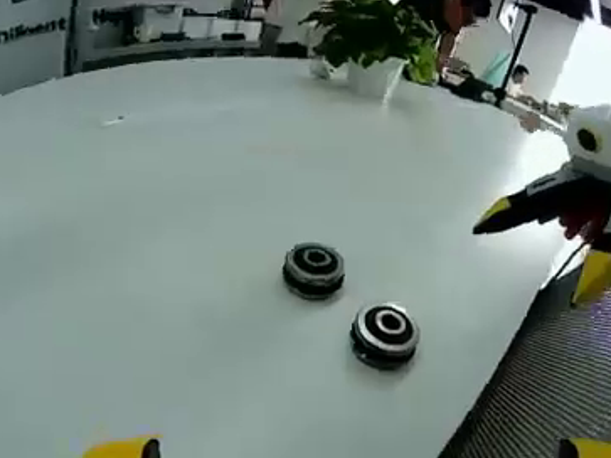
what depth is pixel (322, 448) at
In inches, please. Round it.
6 in
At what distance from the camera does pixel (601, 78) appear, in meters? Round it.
3.59 m
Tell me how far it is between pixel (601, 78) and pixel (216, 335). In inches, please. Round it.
236 in
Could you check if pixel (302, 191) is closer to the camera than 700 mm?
yes
